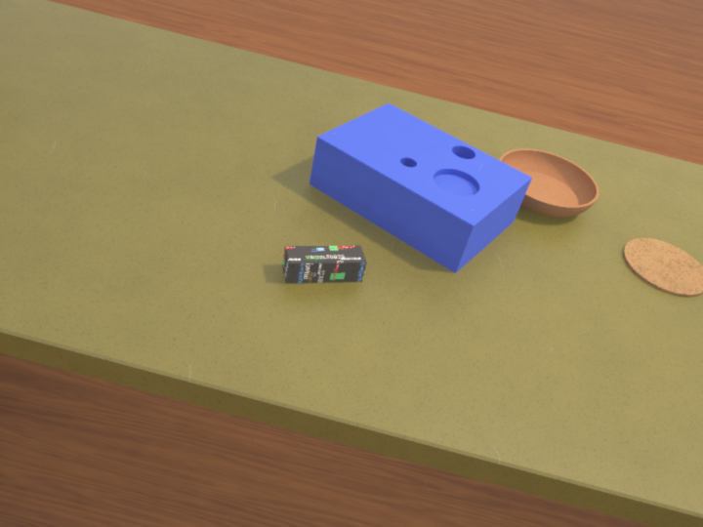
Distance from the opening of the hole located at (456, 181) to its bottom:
0.7 cm
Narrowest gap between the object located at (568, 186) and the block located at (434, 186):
1.7 cm
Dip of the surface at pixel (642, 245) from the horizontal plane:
0 deg
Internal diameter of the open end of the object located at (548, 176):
11.5 cm
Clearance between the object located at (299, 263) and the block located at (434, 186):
6.8 cm
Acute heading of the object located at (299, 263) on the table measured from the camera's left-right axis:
13 deg
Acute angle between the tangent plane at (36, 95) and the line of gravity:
90 deg
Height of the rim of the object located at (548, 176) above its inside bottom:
2.3 cm
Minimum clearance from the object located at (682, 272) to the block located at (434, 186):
12.5 cm
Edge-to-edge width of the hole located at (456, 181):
4.8 cm
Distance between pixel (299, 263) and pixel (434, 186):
16.4 cm
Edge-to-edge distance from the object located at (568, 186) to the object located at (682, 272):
5.7 cm
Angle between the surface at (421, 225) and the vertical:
0 deg
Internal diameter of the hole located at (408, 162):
1.8 cm
